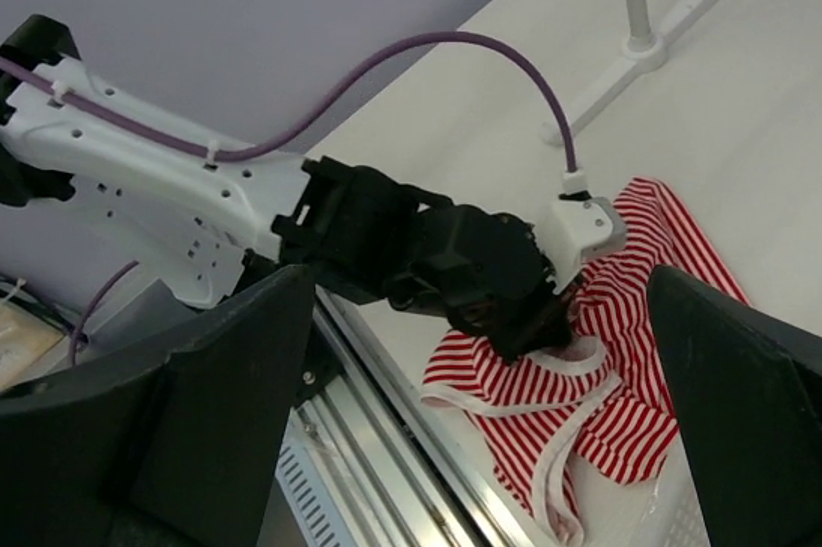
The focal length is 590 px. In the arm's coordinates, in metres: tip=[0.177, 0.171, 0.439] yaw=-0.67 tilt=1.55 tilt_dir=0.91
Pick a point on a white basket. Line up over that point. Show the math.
White basket: pixel (672, 525)
Spot straight below the gripper: (646, 515)
Offset right in the image ≈ 0.016 m
Offset up in the image ≈ -0.005 m
Image right, in the arm's axes = (cos(yaw), sin(yaw)) = (cos(-0.67), sin(-0.67)) = (0.784, -0.621)
Image up, in the arm's axes = (-sin(yaw), cos(yaw)) = (0.621, 0.784)
Move = offset right × image right + offset up × image up = 0.016 × (0.784, -0.621) + (-0.005) × (0.621, 0.784) = (0.009, -0.014) m
Goal = tip + move = (0.177, 0.171) + (0.009, -0.014) = (0.186, 0.157) m
Distance to move = √(0.009² + (-0.014)²) = 0.017 m
Already lined up (within 0.02 m)? 0.017 < 0.02, so yes
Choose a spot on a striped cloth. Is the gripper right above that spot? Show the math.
Striped cloth: pixel (592, 400)
Spot straight below the gripper: (646, 515)
Offset right in the image ≈ -0.040 m
Offset up in the image ≈ 0.110 m
Image right, in the arm's axes = (cos(yaw), sin(yaw)) = (cos(-0.67), sin(-0.67)) = (0.784, -0.621)
Image up, in the arm's axes = (-sin(yaw), cos(yaw)) = (0.621, 0.784)
Move = offset right × image right + offset up × image up = -0.040 × (0.784, -0.621) + 0.110 × (0.621, 0.784) = (0.037, 0.111) m
Goal = tip + move = (0.177, 0.171) + (0.037, 0.111) = (0.214, 0.282) m
Distance to move = √(0.037² + 0.111²) = 0.117 m
Lined up (within 0.02 m)? 0.117 ≥ 0.02, so no
